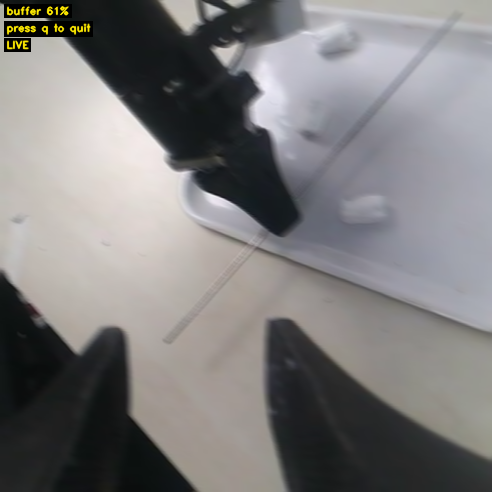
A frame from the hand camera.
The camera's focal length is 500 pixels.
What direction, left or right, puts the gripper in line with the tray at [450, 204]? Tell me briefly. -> Right, I think.
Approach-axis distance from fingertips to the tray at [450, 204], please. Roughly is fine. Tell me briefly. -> 0.22m along the approach axis.
